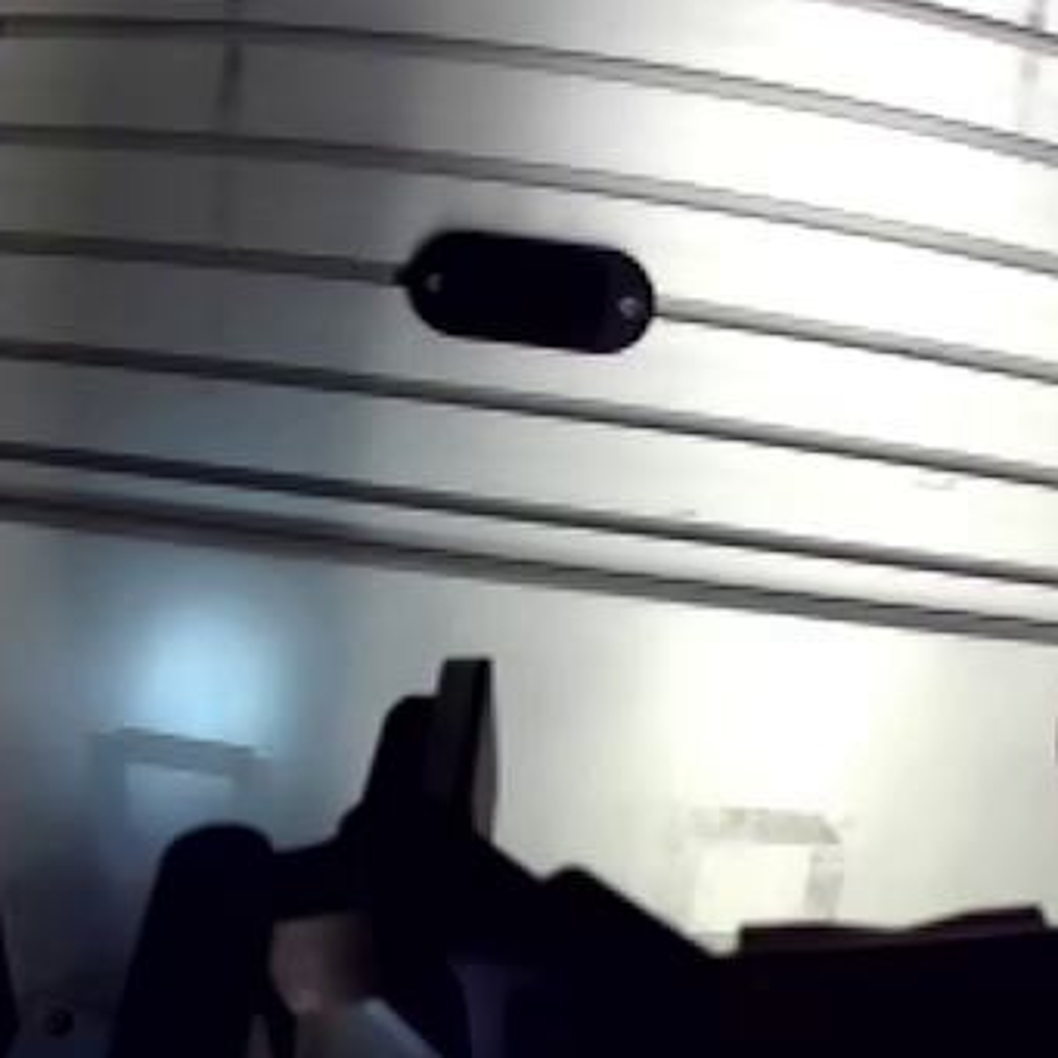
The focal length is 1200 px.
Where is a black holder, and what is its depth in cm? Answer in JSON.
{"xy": [535, 286], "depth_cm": 48.4}
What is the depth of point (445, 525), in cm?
54.0
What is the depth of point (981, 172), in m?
0.488
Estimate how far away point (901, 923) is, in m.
0.612
